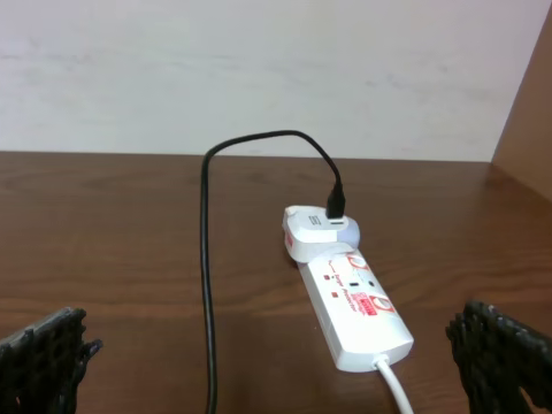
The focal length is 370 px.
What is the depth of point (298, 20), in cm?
53.9
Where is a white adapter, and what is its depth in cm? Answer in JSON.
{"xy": [369, 338], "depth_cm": 28.0}
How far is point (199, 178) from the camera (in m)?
0.542
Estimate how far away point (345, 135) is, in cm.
64.2
